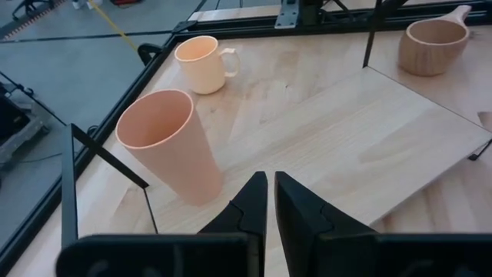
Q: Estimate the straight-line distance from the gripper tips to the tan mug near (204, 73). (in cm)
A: about 40.5 cm
